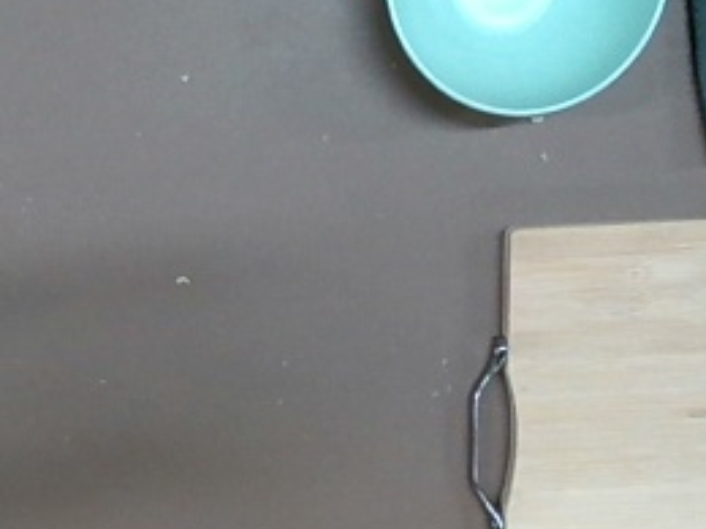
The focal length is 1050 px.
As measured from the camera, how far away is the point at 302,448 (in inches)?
23.53

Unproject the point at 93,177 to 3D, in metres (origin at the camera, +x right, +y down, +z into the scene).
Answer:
(-0.141, -0.047, 0.567)

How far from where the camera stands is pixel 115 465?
0.590 meters

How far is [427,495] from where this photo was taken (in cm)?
60.7

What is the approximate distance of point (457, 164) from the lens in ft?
1.915

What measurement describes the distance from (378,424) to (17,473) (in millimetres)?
211

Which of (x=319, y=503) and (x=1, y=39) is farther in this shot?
(x=319, y=503)

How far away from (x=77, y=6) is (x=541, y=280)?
11.32 inches

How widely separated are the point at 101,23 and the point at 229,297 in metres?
0.161

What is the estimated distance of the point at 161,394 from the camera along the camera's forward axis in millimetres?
586

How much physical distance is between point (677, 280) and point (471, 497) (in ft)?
0.540

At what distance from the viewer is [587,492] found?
0.607 m

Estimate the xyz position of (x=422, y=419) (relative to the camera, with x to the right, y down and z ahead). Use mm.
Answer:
(38, 89, 601)

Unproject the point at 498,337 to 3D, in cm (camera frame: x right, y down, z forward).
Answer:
(7.9, 4.2, 59.6)

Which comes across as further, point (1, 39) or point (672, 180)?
point (672, 180)

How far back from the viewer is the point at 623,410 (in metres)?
0.602

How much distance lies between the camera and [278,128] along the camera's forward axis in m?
0.572

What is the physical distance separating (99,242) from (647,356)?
30.8 cm

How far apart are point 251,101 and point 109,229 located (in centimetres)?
10.3

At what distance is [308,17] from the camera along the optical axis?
566 millimetres
